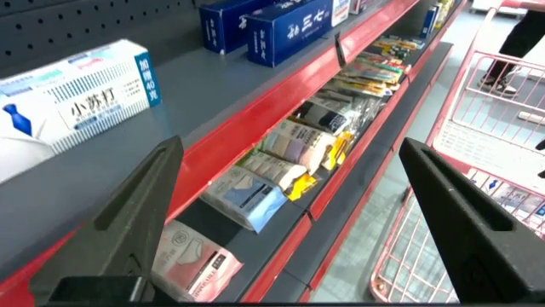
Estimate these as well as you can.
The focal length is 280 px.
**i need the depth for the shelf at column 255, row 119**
0.288 meters

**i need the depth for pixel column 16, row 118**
0.201 meters

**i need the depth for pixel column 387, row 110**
1.042 meters

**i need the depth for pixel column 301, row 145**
0.785 meters

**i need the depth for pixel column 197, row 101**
0.285 meters

